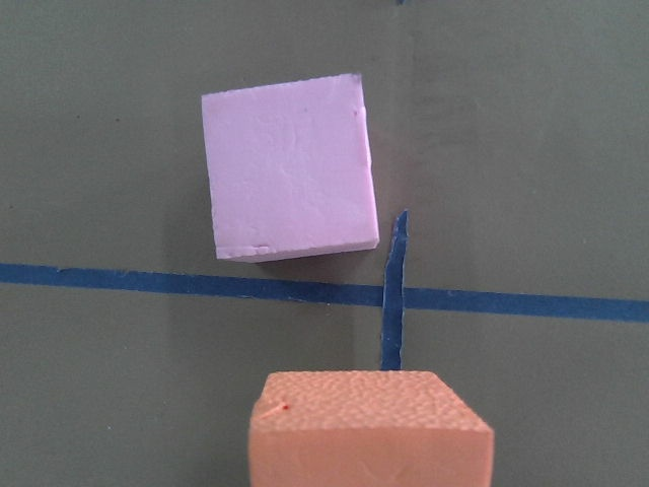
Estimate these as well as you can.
Prompt: Check which of the light pink-lilac block at pixel (288,167) and the surface at (405,196) is farther from the camera.
Response: The surface at (405,196).

Prompt: Check which of the surface at (455,467) and the surface at (99,372) is farther from the camera.
Response: The surface at (99,372).

Prompt: Say the depth of the surface at (193,161).
Response: 9.2in.

